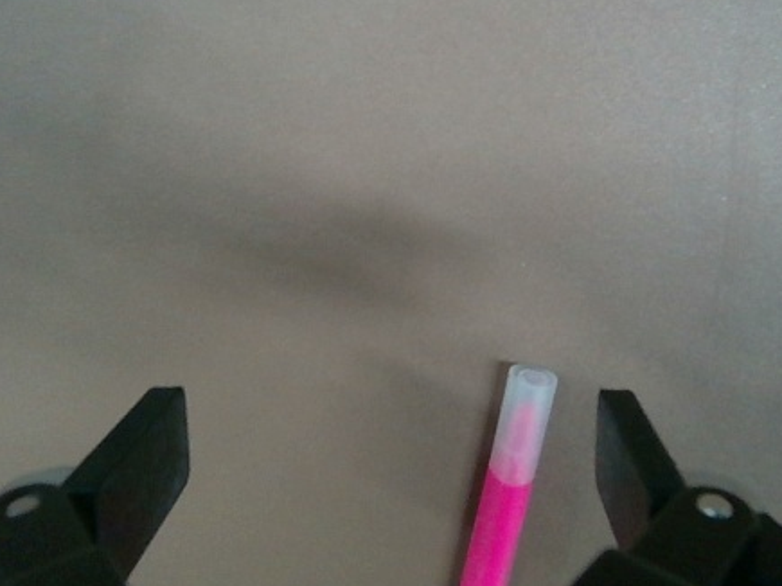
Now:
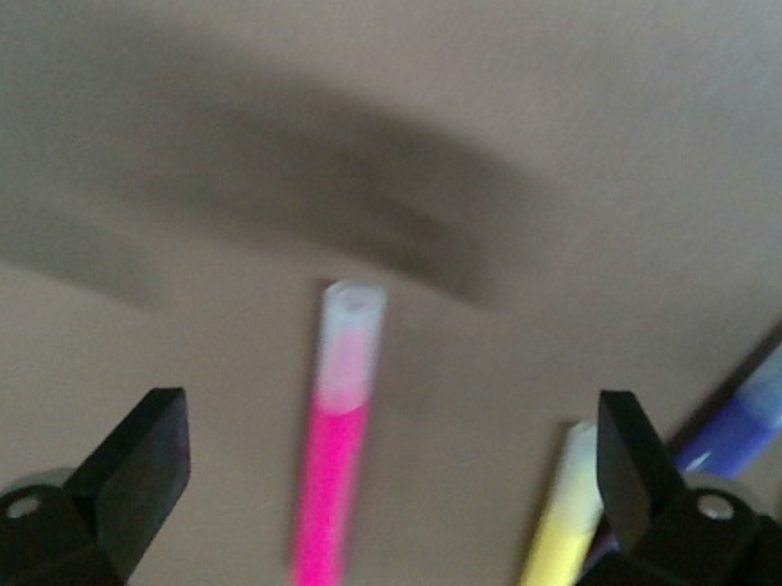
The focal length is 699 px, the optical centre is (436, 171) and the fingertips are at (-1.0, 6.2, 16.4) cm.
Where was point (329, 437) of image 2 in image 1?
[502, 510]
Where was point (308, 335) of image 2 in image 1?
[486, 416]
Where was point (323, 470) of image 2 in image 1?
[493, 542]
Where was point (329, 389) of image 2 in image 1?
[506, 462]
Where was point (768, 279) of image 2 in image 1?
out of view
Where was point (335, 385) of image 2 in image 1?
[512, 458]
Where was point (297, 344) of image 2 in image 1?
[475, 422]
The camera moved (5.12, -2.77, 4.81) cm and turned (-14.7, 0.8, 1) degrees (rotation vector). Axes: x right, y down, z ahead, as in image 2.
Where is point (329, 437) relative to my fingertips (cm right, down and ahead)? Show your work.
Match in image 1: (502, 510)
Lens distortion: small
Corrected for the turn = (502, 510) rotated by (14.7, -0.8, -1) degrees = (491, 308)
Shift in x = 491 - 329 = 162 px
Pixels from centre = 491 - 436 = 55 px
Depth = (focal length * move right - pixels from centre * move ahead) / shift = (699 * 5.12 - 55 * 4.81) / 162 = (3578.88 - 264.55) / 162 = 3314.33 / 162 = 20.5 cm
Right of the camera = (x - centre x) * depth / focal length = (329 - 436) * 20.5 / 699 = -3.1 cm
Down from the camera = (y - centre y) * depth / focal length = (437 - 171) * 20.5 / 699 = 7.8 cm
Offset = (right, down, depth) - fingertips = (-3.1, 7.8, 20.5) - (-1.0, 6.2, 16.4) = (-2.1, 1.6, 4.1) cm
Would closing now pinch that exact spot? no
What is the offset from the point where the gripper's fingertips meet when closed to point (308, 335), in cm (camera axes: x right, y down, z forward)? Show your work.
Match in image 1: (486, 416)
Lens distortion: small
Corrected for the turn = (486, 416) rotated by (14.7, -0.8, -1) degrees = (476, 227)
Shift in x = 476 - 308 = 168 px
Pixels from centre = 476 - 436 = 40 px
Depth = (focal length * move right - pixels from centre * move ahead) / shift = (699 * 5.12 - 40 * 4.81) / 168 = (3578.88 - 192.4) / 168 = 3386.48 / 168 = 20.2 cm
Right of the camera = (x - centre x) * depth / focal length = (308 - 436) * 20.2 / 699 = -3.7 cm
Down from the camera = (y - centre y) * depth / focal length = (335 - 171) * 20.2 / 699 = 4.7 cm
Offset = (right, down, depth) - fingertips = (-3.7, 4.7, 20.2) - (-1.0, 6.2, 16.4) = (-2.7, -1.5, 3.8) cm
Would closing now pinch that exact spot? no
